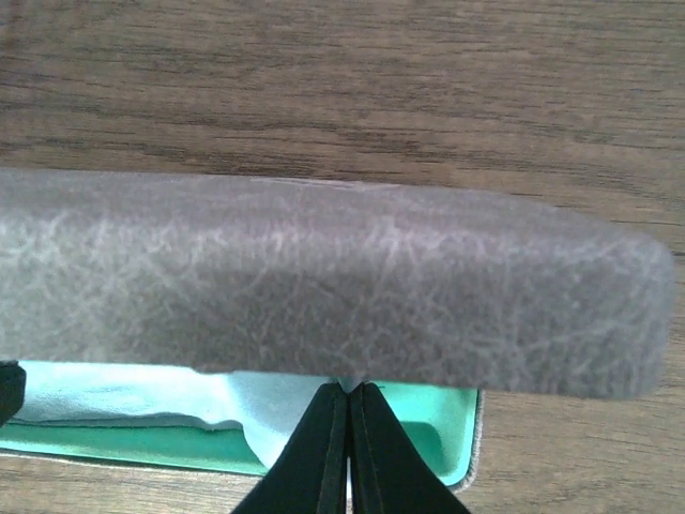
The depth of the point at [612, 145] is 117 mm.
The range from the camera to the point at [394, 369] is 67 mm.
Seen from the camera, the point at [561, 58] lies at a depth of 115 mm.
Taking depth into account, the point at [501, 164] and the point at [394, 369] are 79 mm apart.
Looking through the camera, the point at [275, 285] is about 67 mm away.
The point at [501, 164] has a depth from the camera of 120 mm.
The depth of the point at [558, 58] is 115 mm.
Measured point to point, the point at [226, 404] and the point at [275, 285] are 79 mm apart.
